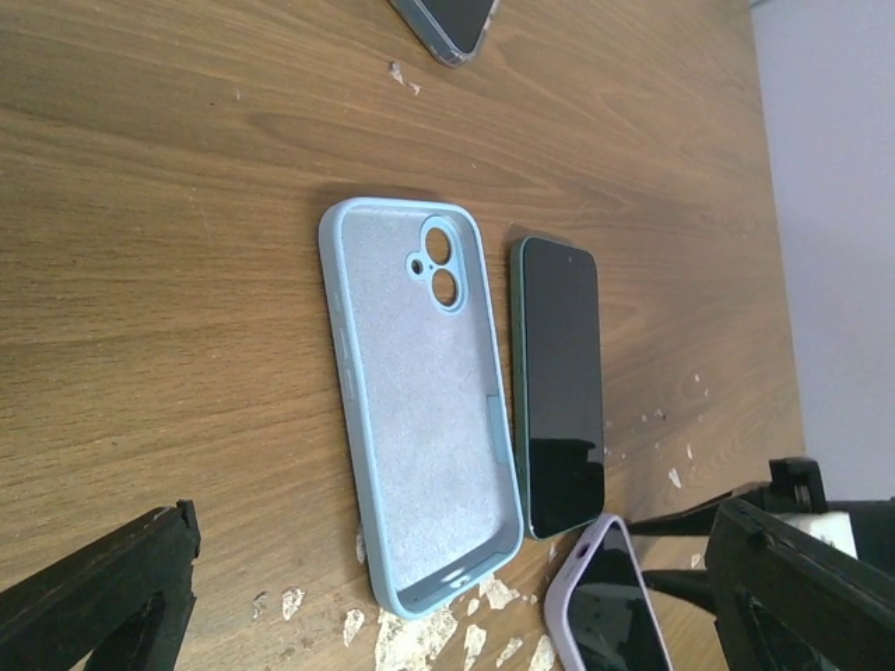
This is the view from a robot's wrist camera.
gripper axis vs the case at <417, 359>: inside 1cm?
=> no
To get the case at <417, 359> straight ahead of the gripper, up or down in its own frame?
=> down
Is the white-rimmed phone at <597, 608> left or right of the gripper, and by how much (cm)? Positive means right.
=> +7.7
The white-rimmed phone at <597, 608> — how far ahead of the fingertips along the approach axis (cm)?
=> 12.2
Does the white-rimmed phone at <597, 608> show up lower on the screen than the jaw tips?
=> yes
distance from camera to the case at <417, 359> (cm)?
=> 21.3
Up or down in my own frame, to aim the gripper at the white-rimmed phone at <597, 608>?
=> down
